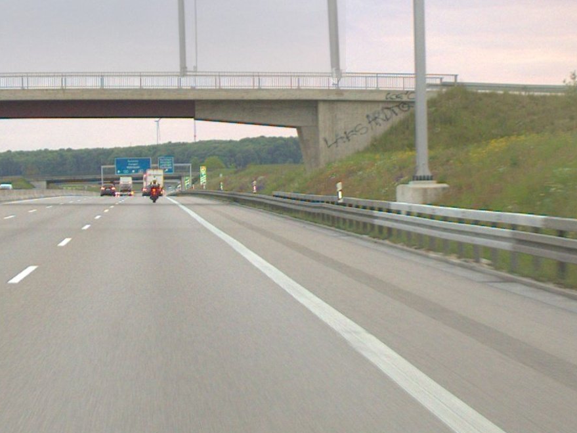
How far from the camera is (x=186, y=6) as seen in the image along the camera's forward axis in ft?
240

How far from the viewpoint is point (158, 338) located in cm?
2068

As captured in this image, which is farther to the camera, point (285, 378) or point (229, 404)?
point (285, 378)

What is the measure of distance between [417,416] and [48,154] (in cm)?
5966

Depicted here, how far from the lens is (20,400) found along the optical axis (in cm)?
1523

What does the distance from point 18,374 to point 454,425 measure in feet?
14.7

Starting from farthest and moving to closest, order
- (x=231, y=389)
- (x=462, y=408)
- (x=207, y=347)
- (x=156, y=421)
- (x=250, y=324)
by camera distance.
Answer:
(x=250, y=324) → (x=207, y=347) → (x=231, y=389) → (x=462, y=408) → (x=156, y=421)

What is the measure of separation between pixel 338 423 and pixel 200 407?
1186 millimetres

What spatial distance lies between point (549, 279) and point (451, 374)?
47.5 feet

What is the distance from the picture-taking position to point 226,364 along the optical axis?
59.5ft

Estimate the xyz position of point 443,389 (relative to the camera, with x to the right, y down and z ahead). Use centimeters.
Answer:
(112, 124, 1634)

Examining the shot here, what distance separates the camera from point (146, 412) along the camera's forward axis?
14601mm

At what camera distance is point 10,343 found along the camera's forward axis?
2023 centimetres

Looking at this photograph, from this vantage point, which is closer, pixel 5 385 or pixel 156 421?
pixel 156 421

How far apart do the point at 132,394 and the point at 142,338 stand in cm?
496

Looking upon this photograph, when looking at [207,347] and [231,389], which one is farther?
[207,347]

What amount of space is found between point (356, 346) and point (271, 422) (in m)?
6.31

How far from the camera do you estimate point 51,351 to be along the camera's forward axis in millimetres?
19469

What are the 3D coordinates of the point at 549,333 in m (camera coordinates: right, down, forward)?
(2.53, 1.13, 22.03)

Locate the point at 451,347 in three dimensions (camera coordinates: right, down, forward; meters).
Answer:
(1.45, 1.16, 20.16)

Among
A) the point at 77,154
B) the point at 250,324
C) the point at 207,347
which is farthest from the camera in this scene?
the point at 77,154

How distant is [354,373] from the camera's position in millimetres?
17542

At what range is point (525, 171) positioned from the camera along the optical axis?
68568 mm
